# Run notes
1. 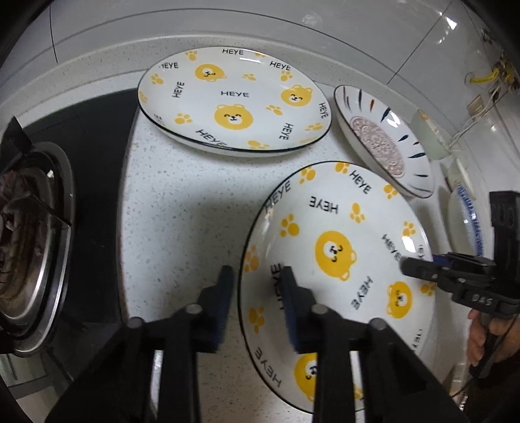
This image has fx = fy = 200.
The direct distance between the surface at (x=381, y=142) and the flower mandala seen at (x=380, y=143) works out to 0.005 metres.
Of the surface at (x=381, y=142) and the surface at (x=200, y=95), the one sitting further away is the surface at (x=381, y=142).
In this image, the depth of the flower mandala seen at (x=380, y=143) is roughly 0.234 metres.
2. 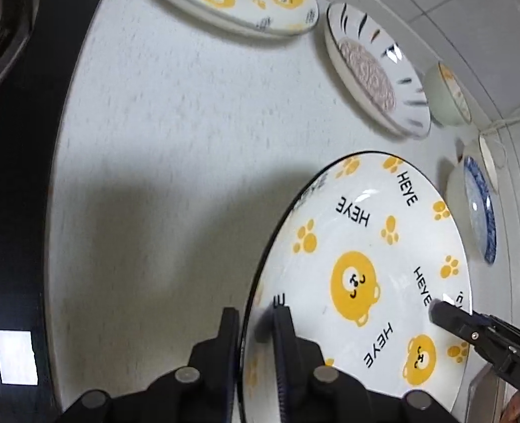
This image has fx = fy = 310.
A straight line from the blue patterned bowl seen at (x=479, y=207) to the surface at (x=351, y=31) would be 0.352 metres long.
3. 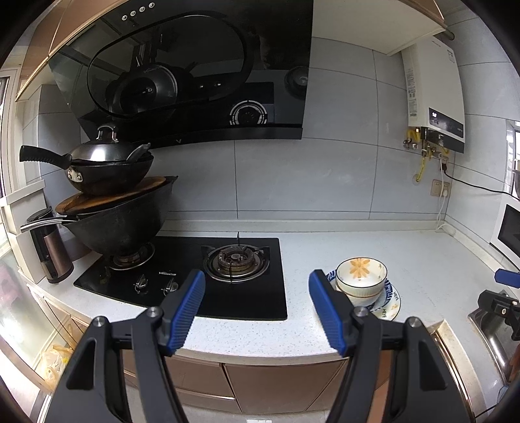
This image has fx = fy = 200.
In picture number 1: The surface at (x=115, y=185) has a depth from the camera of 0.123 metres.
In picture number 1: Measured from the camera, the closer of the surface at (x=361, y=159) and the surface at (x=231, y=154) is the surface at (x=231, y=154).
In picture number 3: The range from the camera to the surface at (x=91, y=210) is 0.365 metres.
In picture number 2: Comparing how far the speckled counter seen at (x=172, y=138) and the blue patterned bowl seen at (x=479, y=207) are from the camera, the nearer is the speckled counter.
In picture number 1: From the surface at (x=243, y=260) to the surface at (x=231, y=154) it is 0.073 metres.
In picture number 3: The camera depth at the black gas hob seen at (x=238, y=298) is 0.473 metres.
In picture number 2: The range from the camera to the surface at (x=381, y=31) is 0.355 metres.
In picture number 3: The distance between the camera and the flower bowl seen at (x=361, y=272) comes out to 0.419 metres.
